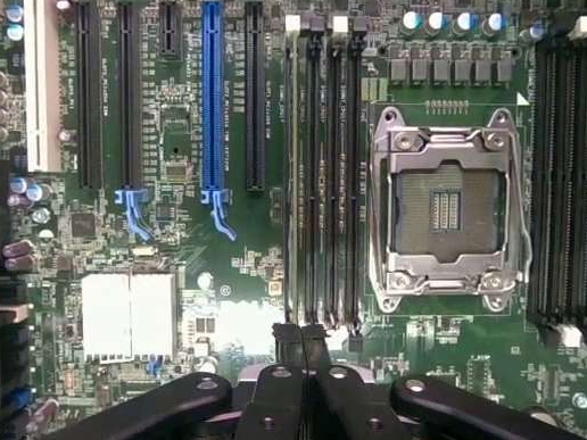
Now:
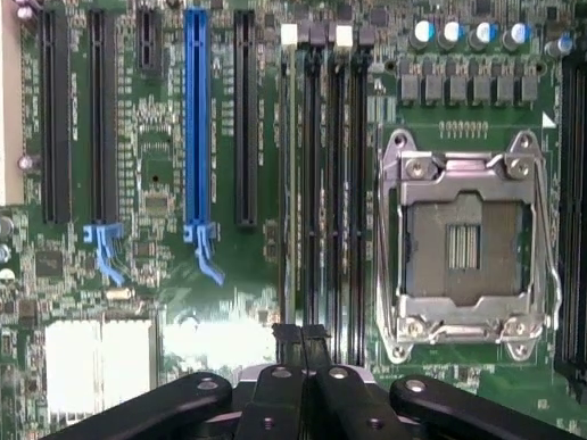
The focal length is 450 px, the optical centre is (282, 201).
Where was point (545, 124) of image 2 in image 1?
[519, 102]
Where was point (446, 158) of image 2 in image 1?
[431, 132]
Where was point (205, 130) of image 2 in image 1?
[219, 107]
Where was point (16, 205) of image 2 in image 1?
[55, 172]
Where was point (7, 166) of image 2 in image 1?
[48, 138]
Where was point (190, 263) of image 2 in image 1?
[205, 224]
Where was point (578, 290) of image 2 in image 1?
[547, 249]
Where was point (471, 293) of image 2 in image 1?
[452, 251]
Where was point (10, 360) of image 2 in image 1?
[50, 309]
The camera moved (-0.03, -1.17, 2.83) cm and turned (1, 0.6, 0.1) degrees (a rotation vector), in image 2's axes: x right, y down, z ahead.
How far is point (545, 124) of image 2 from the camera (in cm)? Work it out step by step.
Same point in image 1: (519, 102)
Lens distortion: small
Corrected for the turn = (519, 102) rotated by (-1, -0.6, -0.1) degrees = (512, 110)
Disparity in x = 512 - 545 = -33 px
Pixels from centre = 512 - 282 = 230 px
Depth = (focal length * move right - pixels from centre * move ahead) / disparity = (450 * (-0.03) - 230 * 2.83) / (-33) = (-13.5 - 650.9) / (-33) = -664.4 / (-33) = 20.1 cm
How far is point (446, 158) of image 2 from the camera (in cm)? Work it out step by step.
Same point in image 1: (431, 132)
Lens distortion: small
Corrected for the turn = (431, 132) rotated by (-1, -0.6, -0.1) degrees = (425, 140)
Disparity in x = 425 - 446 = -21 px
Pixels from centre = 425 - 282 = 143 px
Depth = (focal length * move right - pixels from centre * move ahead) / disparity = (450 * (-0.03) - 143 * 2.83) / (-21) = (-13.5 - 404.69) / (-21) = -418.19 / (-21) = 19.9 cm
